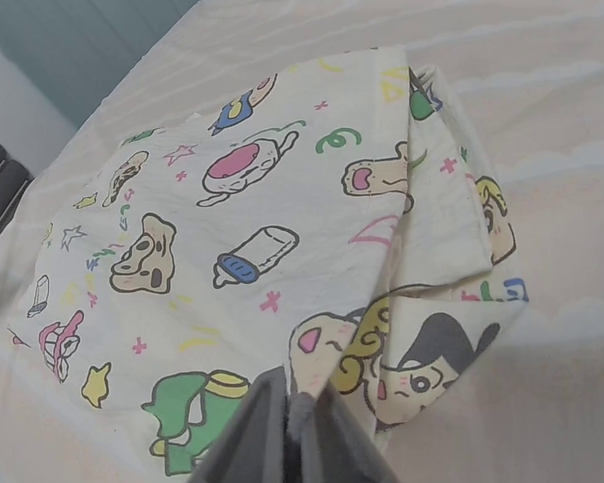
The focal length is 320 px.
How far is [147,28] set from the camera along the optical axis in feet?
4.22

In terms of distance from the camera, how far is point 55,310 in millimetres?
159

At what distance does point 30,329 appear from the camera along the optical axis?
0.16 meters

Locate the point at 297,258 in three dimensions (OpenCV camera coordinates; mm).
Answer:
(-2, 6, 117)

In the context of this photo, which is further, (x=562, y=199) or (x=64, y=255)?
(x=64, y=255)

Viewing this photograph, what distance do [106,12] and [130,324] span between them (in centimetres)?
180.4

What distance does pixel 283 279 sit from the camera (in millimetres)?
112

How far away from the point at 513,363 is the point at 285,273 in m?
0.08

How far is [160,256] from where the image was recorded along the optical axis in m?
0.14

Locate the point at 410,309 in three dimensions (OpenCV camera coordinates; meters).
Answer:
(0.036, 0.023, 0.104)

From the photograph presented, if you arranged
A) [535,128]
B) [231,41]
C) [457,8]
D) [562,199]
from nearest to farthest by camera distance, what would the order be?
1. [562,199]
2. [535,128]
3. [457,8]
4. [231,41]

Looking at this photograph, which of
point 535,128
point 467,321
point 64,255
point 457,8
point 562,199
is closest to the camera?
point 467,321

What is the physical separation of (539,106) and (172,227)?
0.684 feet

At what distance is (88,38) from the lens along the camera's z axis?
127.7cm

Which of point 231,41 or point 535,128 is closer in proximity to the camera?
point 535,128

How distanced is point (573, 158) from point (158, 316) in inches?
7.91

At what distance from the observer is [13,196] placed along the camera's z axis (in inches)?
55.45

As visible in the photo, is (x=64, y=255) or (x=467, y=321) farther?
(x=64, y=255)

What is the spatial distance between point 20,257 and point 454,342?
18.46 inches

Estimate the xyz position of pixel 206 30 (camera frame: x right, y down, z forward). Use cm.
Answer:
(-19.8, -44.1, 56.9)

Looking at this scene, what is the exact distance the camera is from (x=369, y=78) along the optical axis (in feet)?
0.50

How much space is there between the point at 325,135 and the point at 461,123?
65 millimetres

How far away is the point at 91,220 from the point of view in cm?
18.2
